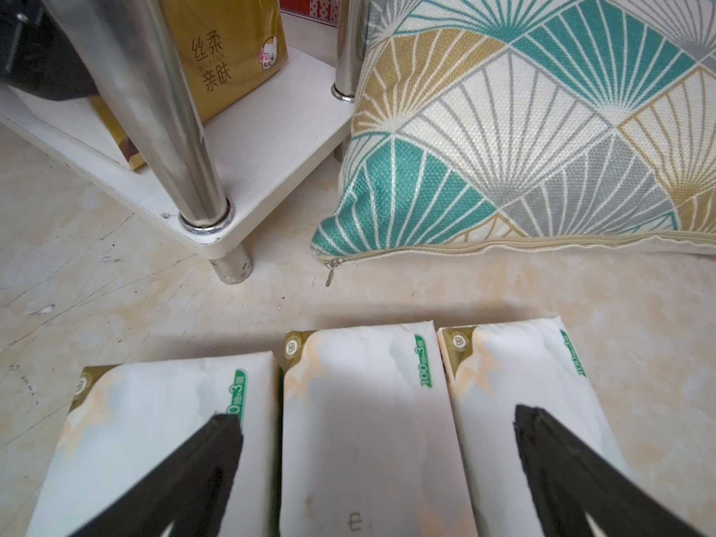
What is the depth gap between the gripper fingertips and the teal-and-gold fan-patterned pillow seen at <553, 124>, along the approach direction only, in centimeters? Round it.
That'd be 11cm.
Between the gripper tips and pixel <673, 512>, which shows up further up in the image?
The gripper tips are further up in the image.
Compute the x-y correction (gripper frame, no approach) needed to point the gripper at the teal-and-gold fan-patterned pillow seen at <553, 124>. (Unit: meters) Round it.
The gripper should go 0.09m to the right and 0.08m up.
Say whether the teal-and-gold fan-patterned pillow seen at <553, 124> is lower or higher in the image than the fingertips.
In the image, the teal-and-gold fan-patterned pillow seen at <553, 124> appears higher than the fingertips.
